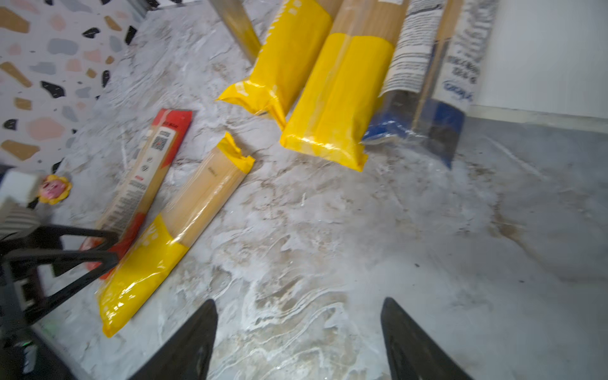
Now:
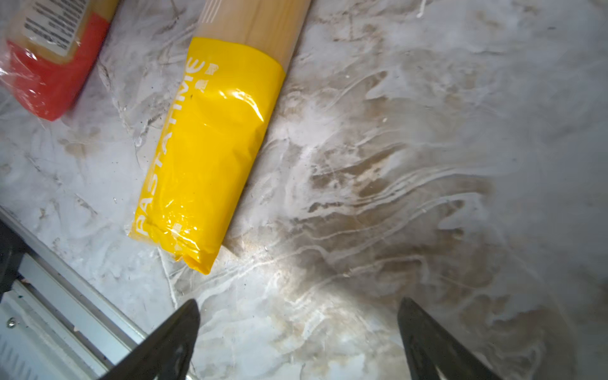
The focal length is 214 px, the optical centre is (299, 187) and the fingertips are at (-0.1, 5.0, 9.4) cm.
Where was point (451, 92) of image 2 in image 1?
[321, 244]
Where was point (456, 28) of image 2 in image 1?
[319, 210]
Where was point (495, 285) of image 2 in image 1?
[358, 362]
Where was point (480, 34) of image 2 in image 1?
[329, 213]
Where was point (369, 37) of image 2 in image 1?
[280, 217]
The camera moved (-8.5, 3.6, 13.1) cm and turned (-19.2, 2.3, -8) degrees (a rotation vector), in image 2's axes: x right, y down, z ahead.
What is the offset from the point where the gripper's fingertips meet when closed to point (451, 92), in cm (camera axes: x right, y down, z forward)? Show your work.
Same point in image 1: (321, 244)
Lens distortion: small
Corrected for the turn = (321, 244) rotated by (19.2, -2.3, 8) degrees = (309, 173)
Disparity in x = 309 - 451 = -142 px
Pixels from centre = 309 - 299 = 10 px
Depth = (focal length · move right - pixels from centre · move ahead) / disparity = (214 · (-8.5) - 10 · 13.1) / (-142) = (-1819 - 131) / (-142) = -1950 / (-142) = 13.7 cm
Right of the camera ≈ 9.8 cm
Down from the camera ≈ -5.7 cm
Offset = (right, down, depth) - fingertips = (9.8, -5.7, 13.7) - (-0.1, 5.0, 9.4) = (9.9, -10.7, 4.3) cm
Would the fingertips close on that exact spot? no
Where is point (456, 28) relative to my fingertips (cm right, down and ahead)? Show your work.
Same point in image 1: (319, 210)
Lens distortion: small
Corrected for the turn = (319, 210) rotated by (19.2, -2.3, 8) degrees = (312, 140)
Disparity in x = 312 - 456 = -144 px
Pixels from centre = 312 - 299 = 13 px
Depth = (focal length · move right - pixels from centre · move ahead) / disparity = (214 · (-8.5) - 13 · 13.1) / (-144) = (-1819 - 170.3) / (-144) = -1989.3 / (-144) = 13.8 cm
Right of the camera ≈ 10.2 cm
Down from the camera ≈ -9.7 cm
Offset = (right, down, depth) - fingertips = (10.2, -9.7, 13.8) - (-0.1, 5.0, 9.4) = (10.3, -14.7, 4.4) cm
Would the fingertips close on that exact spot? no
